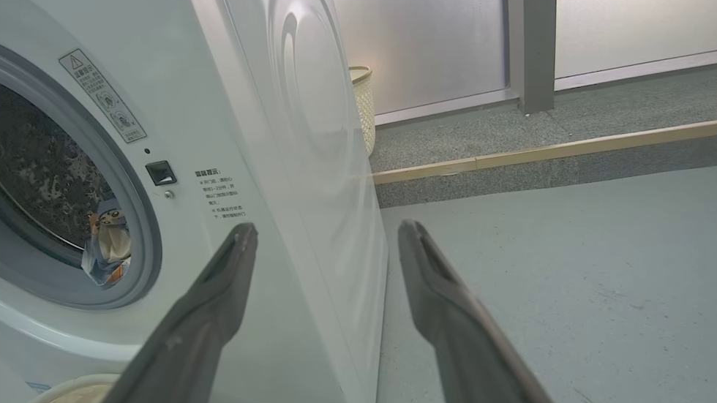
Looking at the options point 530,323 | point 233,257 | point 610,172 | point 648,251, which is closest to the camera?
point 233,257

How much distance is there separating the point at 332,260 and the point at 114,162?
0.903 feet

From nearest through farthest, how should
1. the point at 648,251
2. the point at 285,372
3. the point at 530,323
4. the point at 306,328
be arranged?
the point at 306,328 → the point at 285,372 → the point at 530,323 → the point at 648,251

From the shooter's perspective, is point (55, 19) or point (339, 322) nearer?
point (55, 19)

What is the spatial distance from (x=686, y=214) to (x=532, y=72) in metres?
0.538

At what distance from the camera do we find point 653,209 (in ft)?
2.919

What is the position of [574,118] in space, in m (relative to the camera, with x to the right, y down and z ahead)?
(0.634, -0.244, 1.091)

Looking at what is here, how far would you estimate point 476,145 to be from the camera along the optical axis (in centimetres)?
109.8

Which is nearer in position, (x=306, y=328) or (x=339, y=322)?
(x=306, y=328)

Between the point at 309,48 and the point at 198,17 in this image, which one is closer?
the point at 198,17

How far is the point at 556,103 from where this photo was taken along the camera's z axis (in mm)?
1202

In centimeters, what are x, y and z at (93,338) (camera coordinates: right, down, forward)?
(-39.2, 20.4, 50.4)

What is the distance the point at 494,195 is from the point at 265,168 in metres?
0.897

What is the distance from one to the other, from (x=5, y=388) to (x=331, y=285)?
63.2 centimetres

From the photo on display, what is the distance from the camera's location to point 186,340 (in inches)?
2.95

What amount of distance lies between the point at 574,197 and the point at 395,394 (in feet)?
2.304

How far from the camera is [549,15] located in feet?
3.361

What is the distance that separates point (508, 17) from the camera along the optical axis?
111.3 centimetres

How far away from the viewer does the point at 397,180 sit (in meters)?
1.091

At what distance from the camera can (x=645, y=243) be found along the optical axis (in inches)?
32.09

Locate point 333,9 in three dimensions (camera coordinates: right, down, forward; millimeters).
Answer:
(-43, -334, 601)

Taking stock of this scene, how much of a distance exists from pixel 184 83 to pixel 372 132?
88.7 cm

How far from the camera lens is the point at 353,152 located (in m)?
0.654
